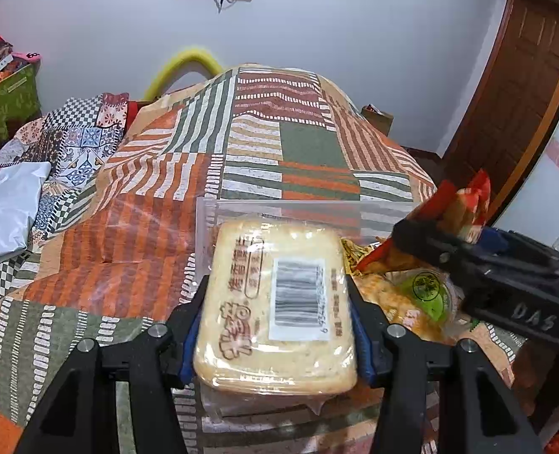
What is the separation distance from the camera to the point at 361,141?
46.2cm

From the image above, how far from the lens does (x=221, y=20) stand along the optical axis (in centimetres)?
98.5

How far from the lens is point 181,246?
25.9 cm

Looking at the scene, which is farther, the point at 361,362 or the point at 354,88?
the point at 354,88

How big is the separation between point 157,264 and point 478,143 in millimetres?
2292

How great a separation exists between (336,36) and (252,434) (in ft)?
5.393

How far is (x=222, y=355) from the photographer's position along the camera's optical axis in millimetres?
73

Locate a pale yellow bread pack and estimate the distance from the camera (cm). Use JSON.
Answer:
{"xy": [279, 306], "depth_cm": 8.7}

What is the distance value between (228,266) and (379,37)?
5.674 feet

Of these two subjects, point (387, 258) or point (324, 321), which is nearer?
point (324, 321)

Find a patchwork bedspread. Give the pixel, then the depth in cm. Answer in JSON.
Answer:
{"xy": [296, 146], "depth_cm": 40.4}

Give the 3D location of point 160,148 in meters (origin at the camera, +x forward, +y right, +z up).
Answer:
(0.366, -0.190, 0.123)

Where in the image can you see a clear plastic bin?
[212,213]

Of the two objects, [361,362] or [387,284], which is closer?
[361,362]

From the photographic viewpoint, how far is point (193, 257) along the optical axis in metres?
0.249

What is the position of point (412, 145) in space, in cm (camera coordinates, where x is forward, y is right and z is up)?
(194.4, 115.0, 69.6)

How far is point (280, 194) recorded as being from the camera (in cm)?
32.2

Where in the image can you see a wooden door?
(531,83)

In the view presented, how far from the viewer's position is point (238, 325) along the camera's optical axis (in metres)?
0.081

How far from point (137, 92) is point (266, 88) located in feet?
3.686

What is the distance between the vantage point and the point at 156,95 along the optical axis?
118.5cm
